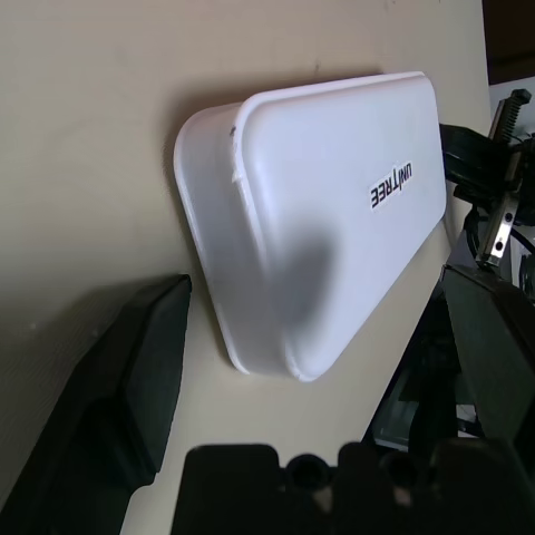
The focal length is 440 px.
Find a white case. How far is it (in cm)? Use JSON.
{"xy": [311, 184], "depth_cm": 13.0}
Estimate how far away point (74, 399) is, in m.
0.075
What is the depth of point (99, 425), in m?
0.076
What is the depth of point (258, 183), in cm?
11.1
